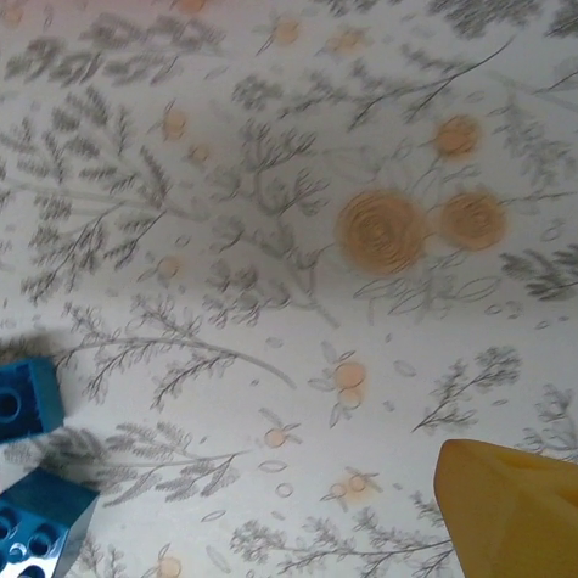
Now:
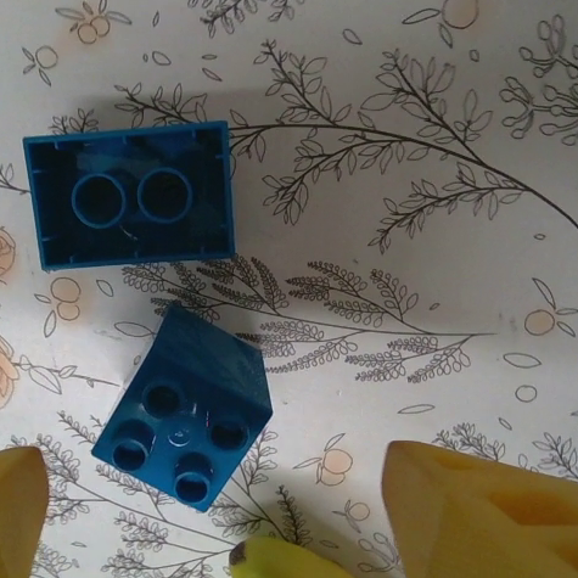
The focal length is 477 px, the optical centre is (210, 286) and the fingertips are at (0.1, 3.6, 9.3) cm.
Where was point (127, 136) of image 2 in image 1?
out of view
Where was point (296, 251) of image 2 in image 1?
[107, 420]
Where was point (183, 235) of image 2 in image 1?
[17, 426]
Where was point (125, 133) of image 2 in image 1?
out of view
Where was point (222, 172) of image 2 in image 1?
[32, 387]
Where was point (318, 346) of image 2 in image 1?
[135, 481]
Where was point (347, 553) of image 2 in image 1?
out of view
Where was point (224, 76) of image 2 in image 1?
[46, 326]
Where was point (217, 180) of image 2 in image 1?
[31, 392]
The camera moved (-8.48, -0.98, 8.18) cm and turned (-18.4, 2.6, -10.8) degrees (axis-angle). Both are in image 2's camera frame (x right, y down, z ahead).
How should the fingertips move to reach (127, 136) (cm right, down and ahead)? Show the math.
In image 1: out of view, so can't triangulate
Depth ≈ 10.9 cm
Right of the camera = (x − centre x) × depth / focal length = (127 − 210) × 10.9 / 477 = -1.9 cm
Down from the camera = (y − centre y) × depth / focal length = (136 − 286) × 10.9 / 477 = -3.4 cm
Offset = (right, down, depth) − fingertips = (-1.9, -3.4, 10.9) − (0.1, 3.6, 9.3) = (-2.0, -7.0, 1.6) cm
Between the fingers? no
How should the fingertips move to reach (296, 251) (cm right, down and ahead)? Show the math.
In image 1: (107, 420)
Lens distortion: small
Without the rotation = (107, 420) rotated by (18.4, -2.6, 10.8) degrees = (79, 242)
Disparity in x = 79 − 296 = -217 px
Pixels from centre = 79 − 210 = -131 px
Depth = (focal length × move right − pixels from centre × move ahead) / disparity = (477 × (-8.48) − (-131) × 8.18) / (-217) = (-4044.96 − (-1071.58)) / (-217) = -2973.38 / (-217) = 13.7 cm
Right of the camera = (x − centre x) × depth / focal length = (296 − 210) × 13.7 / 477 = 2.5 cm
Down from the camera = (y − centre y) × depth / focal length = (251 − 286) × 13.7 / 477 = -1.0 cm
Offset = (right, down, depth) − fingertips = (2.5, -1.0, 13.7) − (0.1, 3.6, 9.3) = (2.4, -4.6, 4.4) cm
Between the fingers? no
